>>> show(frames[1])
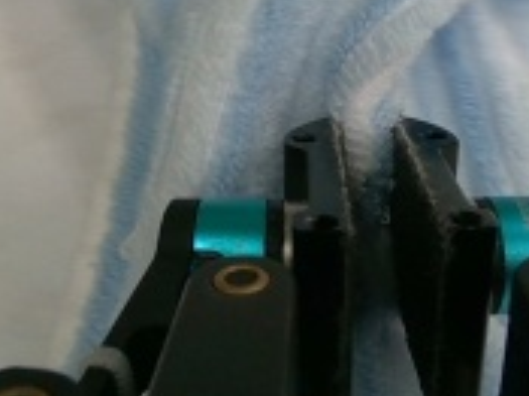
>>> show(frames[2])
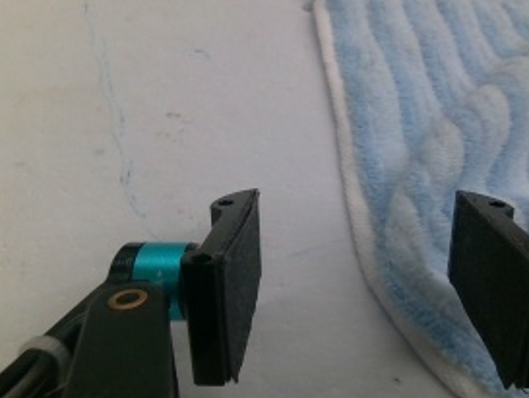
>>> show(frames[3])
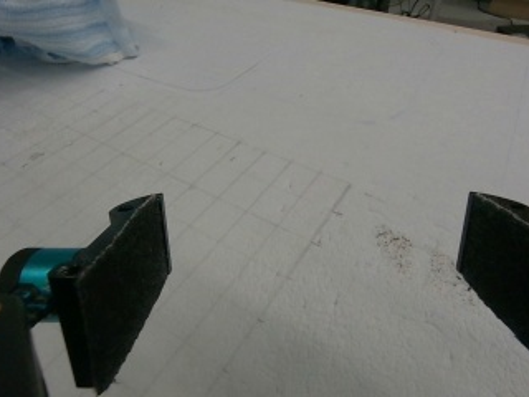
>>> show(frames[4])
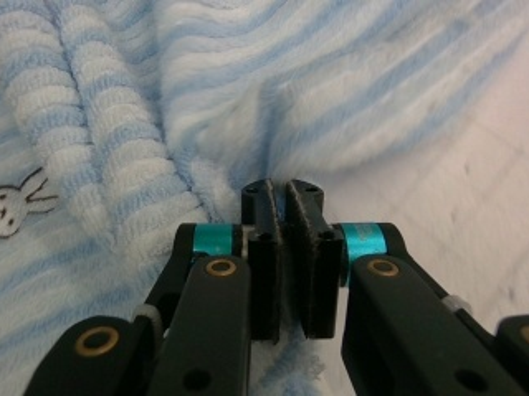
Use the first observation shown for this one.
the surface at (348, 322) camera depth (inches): 3.2
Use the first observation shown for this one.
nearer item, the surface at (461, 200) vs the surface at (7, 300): surface at (461, 200)
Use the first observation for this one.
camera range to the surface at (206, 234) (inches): 3.3
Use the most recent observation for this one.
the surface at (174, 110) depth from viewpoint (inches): 4.6
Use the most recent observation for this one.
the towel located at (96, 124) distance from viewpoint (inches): 4.4
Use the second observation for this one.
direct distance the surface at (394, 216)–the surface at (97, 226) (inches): 3.4
